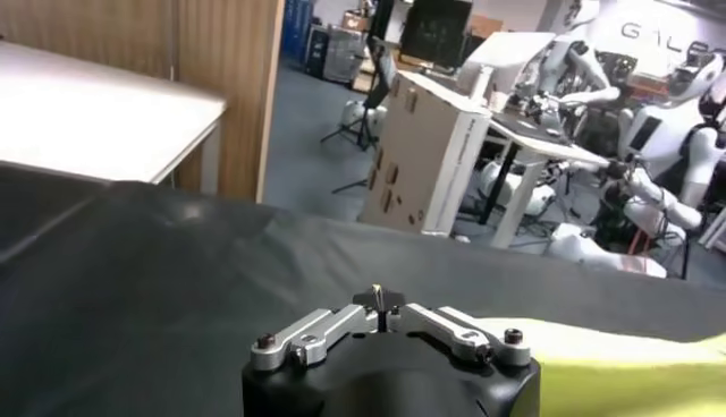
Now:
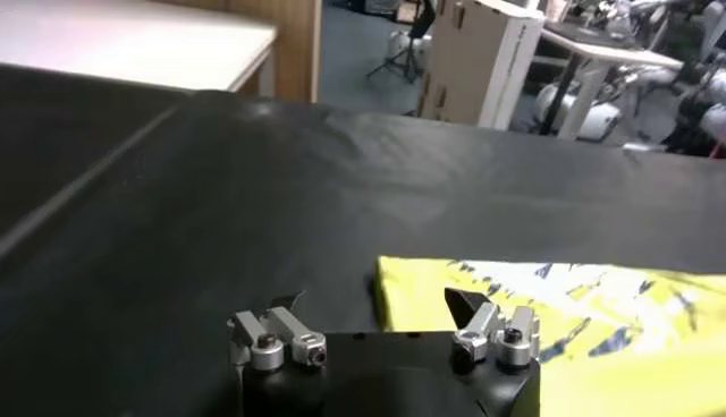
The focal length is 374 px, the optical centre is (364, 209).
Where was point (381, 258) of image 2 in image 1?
hidden
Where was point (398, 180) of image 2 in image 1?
[339, 303]
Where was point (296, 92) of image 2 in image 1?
[243, 167]
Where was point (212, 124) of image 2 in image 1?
[130, 229]
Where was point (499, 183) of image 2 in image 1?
[447, 300]
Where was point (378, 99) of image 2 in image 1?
[331, 164]
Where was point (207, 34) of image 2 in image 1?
[148, 108]
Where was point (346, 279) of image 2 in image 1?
out of view
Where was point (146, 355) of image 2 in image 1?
out of view
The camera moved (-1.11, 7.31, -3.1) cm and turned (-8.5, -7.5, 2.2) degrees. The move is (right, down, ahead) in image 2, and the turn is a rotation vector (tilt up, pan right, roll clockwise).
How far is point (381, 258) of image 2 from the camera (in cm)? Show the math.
Match in image 1: hidden, so can't triangulate
Depth by eye ≈ 30.6 cm
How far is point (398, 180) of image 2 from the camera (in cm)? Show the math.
Match in image 1: (339, 303)
Lens distortion: small
With the camera's turn undone = (339, 303) rotated by (8.5, 7.5, -2.2) degrees = (391, 246)
Shift in y = 246 − 180 = 66 px
Pixels from centre = 246 − 209 = 37 px
Depth = (focal length × move down − pixels from centre × move ahead) ÷ shift = (374 × 7.31 − 37 × (-3.1)) ÷ 66 = (2733.94 − (-114.7)) ÷ 66 = 2848.64 ÷ 66 = 43.2 cm
